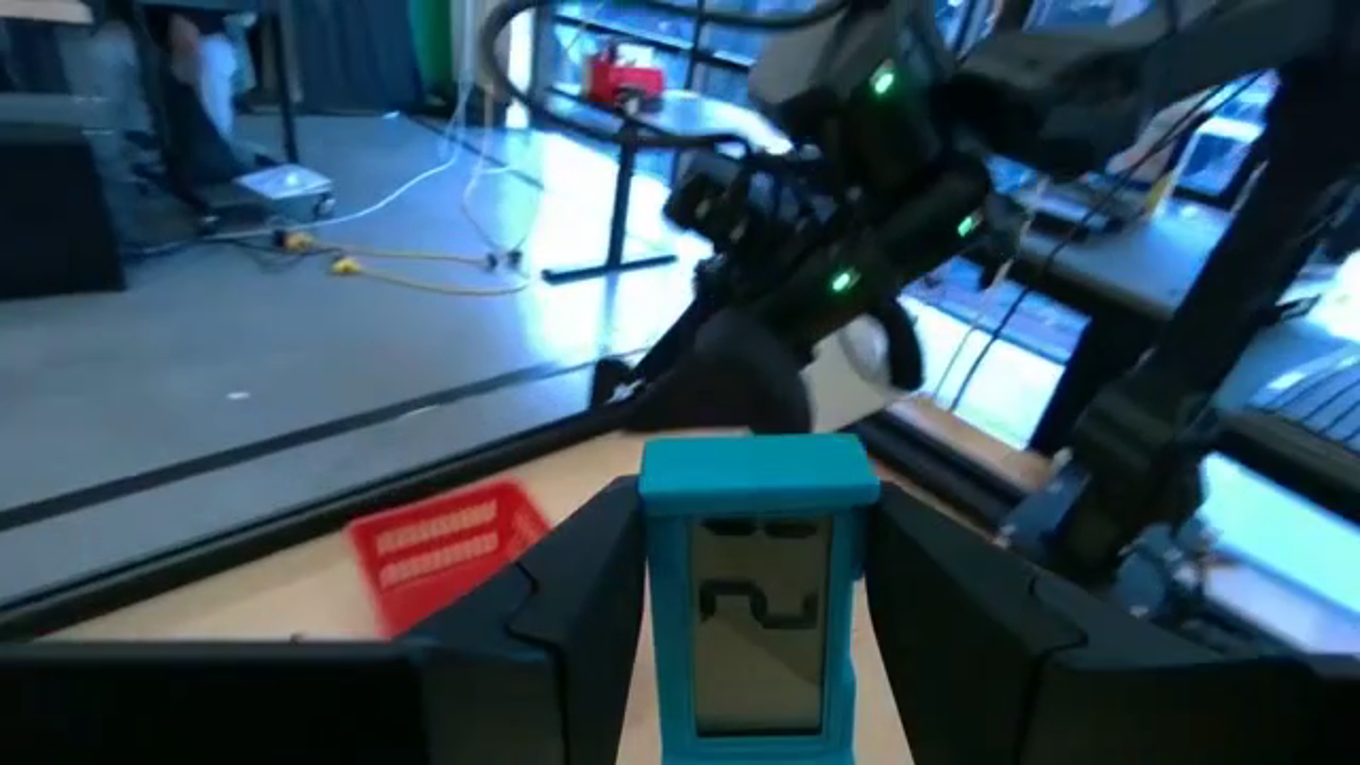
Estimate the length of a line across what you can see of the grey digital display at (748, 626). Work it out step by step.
Real size: about 2.1 cm
Edges: (693, 626), (825, 626)
Size in the image = 825 - 693 = 132 px
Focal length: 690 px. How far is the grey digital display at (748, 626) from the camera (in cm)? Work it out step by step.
Depth = focal length * real size / size in the image = 690 * 2.1 / 132 = 11.0 cm
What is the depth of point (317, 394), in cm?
201.7
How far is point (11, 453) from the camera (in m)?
1.602
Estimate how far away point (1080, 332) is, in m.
0.897
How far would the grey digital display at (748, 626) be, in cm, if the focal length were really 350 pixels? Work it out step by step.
Depth = focal length * real size / size in the image = 350 * 2.1 / 132 = 5.6 cm
